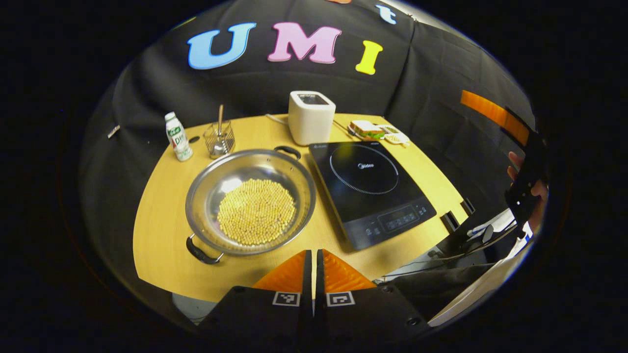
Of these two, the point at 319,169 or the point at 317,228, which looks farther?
the point at 319,169

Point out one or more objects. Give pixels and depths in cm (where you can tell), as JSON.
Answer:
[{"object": "wire basket", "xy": [219, 138]}, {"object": "sandwich", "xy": [369, 128], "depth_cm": 57.7}, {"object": "cooktop", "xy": [370, 191], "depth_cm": 34.0}, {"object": "capped bottle", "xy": [178, 137]}, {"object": "pot", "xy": [249, 202], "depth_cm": 34.2}, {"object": "wooden table", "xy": [157, 215]}]

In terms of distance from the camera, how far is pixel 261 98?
687 mm

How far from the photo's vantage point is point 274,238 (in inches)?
11.25

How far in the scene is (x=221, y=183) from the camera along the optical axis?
34.7 centimetres

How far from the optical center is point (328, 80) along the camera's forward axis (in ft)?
2.32

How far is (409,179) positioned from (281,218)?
358mm

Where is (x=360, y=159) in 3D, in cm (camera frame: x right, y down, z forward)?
(13.6, -6.7, 42.3)

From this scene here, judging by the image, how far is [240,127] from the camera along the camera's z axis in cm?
60.9

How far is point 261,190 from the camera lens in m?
0.37

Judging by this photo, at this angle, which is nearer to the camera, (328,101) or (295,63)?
(328,101)

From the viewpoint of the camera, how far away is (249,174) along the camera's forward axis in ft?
1.26

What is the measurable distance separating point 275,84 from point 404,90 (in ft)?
2.77

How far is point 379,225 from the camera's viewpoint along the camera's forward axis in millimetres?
279

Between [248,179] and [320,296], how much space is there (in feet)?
1.21

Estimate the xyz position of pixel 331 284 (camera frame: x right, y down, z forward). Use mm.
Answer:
(12, 75, 79)

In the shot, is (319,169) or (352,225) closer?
(352,225)

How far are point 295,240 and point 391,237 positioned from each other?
0.19m
